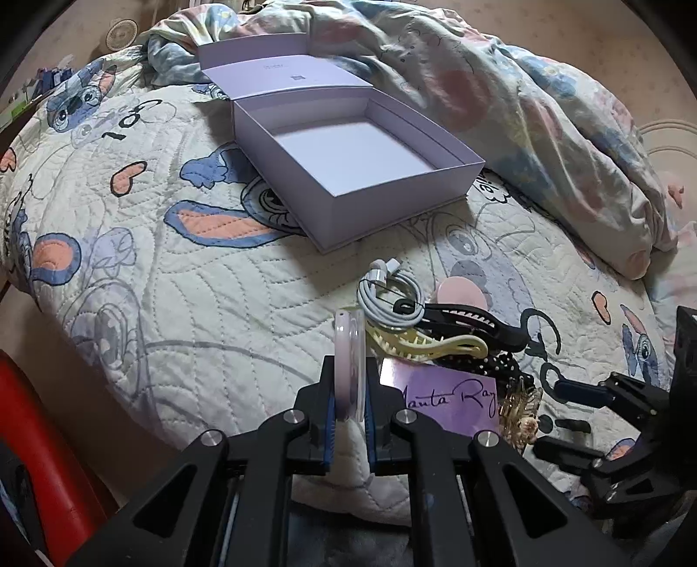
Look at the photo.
distance from camera to the round pink compact located at 349,358? In mm, please. 92 mm
Of the pink puff located at 462,292 and the purple card box located at 444,399, which sits deeper in the scene? the pink puff
Depth of the open lilac box located at 370,170 from the viewer? In mm, please. 288 mm
Which is the closer of the two, point 416,203 or the black hair clip located at 475,321? the black hair clip located at 475,321
From this vantage point, how far off is the gold clip located at 521,412? In mm, please. 146 mm
Checking: how far is point 212,203 from my camera right now? In mm, please. 220 mm
When you look at this photo, can you tell me which of the two, point 300,223 or point 368,141, is positioned farther away from the camera that took it? point 368,141
